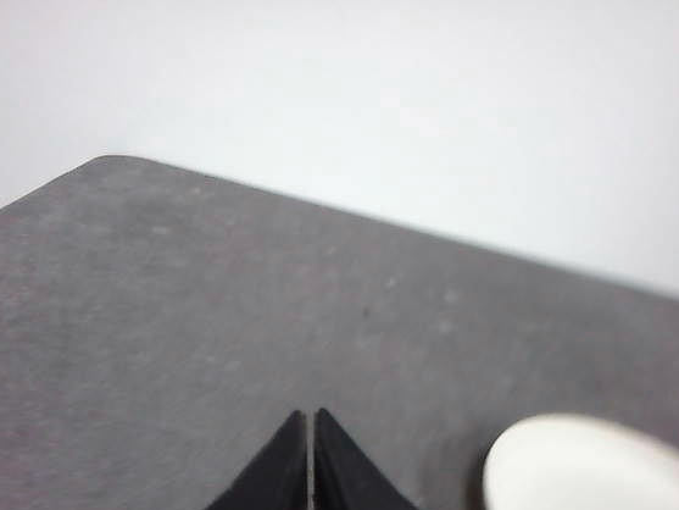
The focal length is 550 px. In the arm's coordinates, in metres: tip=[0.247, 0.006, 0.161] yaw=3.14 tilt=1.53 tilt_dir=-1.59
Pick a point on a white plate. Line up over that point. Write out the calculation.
White plate: pixel (589, 500)
Spot straight below the gripper: below the picture
Gap right in the picture ≈ 0.208 m
Gap up in the picture ≈ 0.164 m
Picture right, in the arm's axes = (cos(yaw), sin(yaw)) = (cos(3.14), sin(3.14)) = (-1.000, 0.002)
Picture up, in the arm's axes = (-sin(yaw), cos(yaw)) = (-0.002, -1.000)
Move = gap right × picture right + gap up × picture up = 0.208 × (-1.000, 0.002) + 0.164 × (-0.002, -1.000) = (-0.208, -0.164) m
Target = tip + move = (0.247, 0.006) + (-0.208, -0.164) = (0.039, -0.158) m
Length of the move = √((-0.208)² + (-0.164)²) = 0.265 m
Lined up before moving (within 0.02 m)? 0.265 ≥ 0.02, so no
